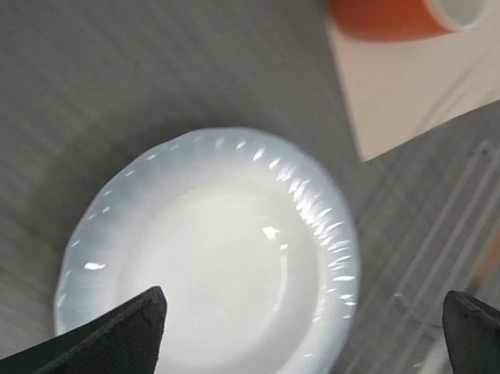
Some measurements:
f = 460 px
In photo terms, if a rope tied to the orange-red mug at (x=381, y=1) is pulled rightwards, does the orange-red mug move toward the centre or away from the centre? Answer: away from the centre
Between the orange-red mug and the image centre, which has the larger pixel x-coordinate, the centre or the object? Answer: the object
